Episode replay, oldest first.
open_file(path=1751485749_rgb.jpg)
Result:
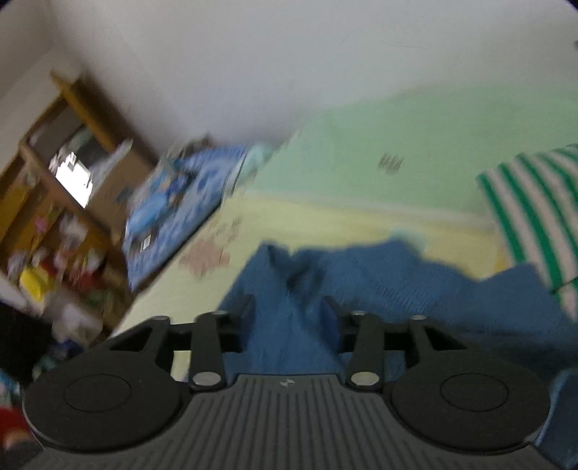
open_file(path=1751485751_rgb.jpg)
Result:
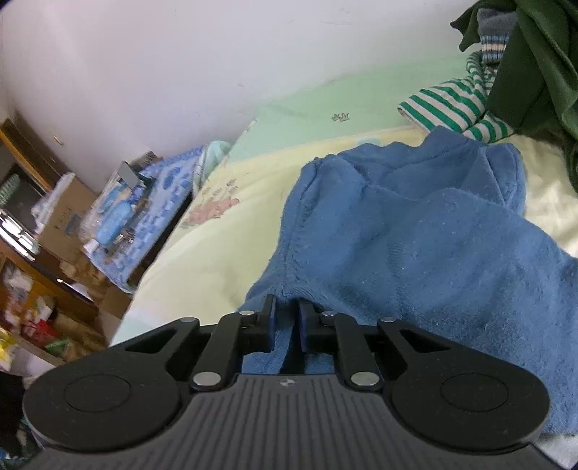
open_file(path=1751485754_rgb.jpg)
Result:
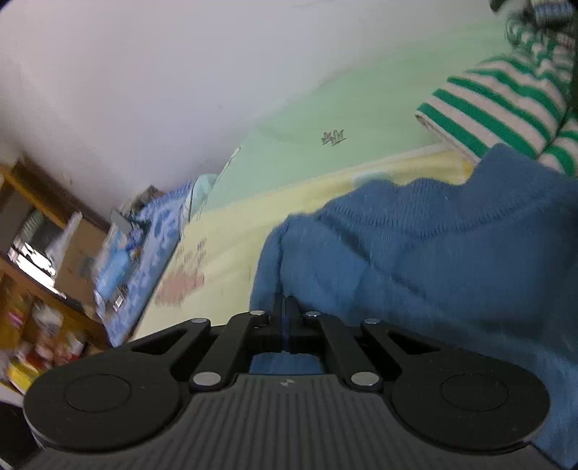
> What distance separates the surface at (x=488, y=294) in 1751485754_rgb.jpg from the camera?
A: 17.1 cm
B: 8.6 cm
B
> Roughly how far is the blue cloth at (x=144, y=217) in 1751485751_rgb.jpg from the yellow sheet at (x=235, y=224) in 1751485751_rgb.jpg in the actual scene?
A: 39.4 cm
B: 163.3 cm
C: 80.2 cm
A
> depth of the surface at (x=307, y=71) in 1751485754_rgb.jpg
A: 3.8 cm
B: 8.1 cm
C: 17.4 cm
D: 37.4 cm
D
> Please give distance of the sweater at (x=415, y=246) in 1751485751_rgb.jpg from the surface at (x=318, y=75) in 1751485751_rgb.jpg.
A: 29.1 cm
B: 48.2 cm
B
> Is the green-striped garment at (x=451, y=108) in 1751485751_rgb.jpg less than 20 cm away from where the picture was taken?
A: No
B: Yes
A
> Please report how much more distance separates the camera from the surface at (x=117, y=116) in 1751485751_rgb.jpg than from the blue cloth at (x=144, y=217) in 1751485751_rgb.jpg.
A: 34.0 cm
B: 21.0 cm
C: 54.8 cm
B
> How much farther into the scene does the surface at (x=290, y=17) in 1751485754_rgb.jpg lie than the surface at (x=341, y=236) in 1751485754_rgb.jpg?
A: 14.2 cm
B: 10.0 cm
A
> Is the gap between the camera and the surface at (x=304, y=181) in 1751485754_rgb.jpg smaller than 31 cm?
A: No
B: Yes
B
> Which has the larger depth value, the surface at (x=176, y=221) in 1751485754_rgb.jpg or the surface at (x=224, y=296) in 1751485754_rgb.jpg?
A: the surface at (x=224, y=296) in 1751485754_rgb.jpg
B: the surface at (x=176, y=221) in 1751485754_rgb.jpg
B
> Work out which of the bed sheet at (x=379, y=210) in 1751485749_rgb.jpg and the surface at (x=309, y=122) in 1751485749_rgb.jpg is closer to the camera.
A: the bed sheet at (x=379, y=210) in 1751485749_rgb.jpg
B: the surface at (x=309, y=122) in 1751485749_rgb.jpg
A
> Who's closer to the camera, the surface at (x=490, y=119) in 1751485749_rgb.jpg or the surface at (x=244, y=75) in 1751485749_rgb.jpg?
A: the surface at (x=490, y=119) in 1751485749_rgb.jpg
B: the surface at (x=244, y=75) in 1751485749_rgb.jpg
A
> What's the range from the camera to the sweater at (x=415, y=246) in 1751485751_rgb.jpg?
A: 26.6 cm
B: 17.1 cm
B
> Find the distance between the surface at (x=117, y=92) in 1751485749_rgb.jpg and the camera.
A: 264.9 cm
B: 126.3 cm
B
